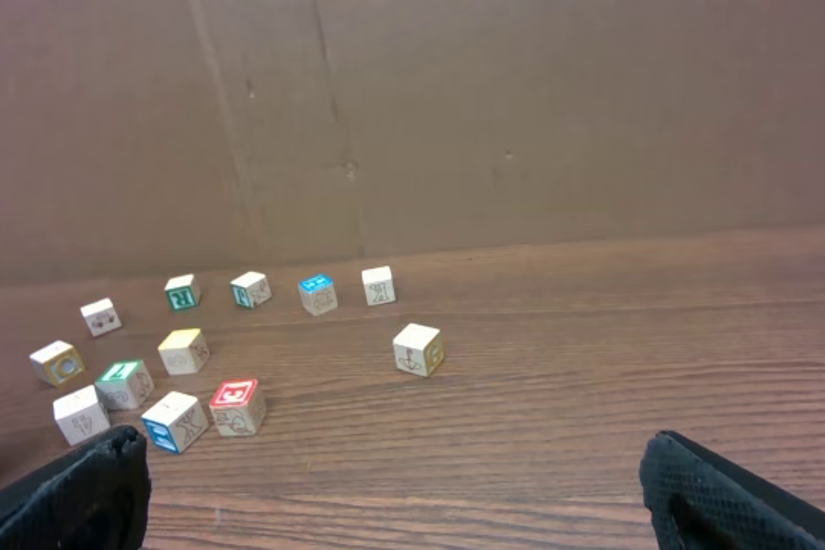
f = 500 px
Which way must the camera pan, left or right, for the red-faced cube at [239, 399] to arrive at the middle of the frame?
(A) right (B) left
B
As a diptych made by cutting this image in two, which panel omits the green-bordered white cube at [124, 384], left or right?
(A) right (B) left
A
